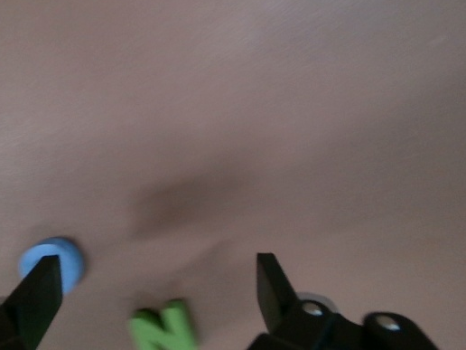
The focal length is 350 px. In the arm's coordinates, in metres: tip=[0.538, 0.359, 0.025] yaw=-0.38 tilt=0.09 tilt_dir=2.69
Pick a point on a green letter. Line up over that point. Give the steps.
Green letter: at (168, 331)
Spot straight below the gripper: (166, 236)
Offset right in the image ≈ 0.001 m
Offset up in the image ≈ -0.053 m
Image right, in the arm's axes = (cos(yaw), sin(yaw)) = (cos(-0.38), sin(-0.38)) = (0.929, -0.371)
Image up, in the arm's axes = (-sin(yaw), cos(yaw)) = (0.371, 0.929)
Move = offset right × image right + offset up × image up = 0.001 × (0.929, -0.371) + (-0.053) × (0.371, 0.929) = (-0.019, -0.050) m
Target = tip + move = (0.538, 0.359) + (-0.019, -0.050) = (0.519, 0.309) m
Distance to move = √((-0.019)² + (-0.050)²) = 0.053 m
Lined up to begin with (within 0.02 m)? 0.053 ≥ 0.02, so no
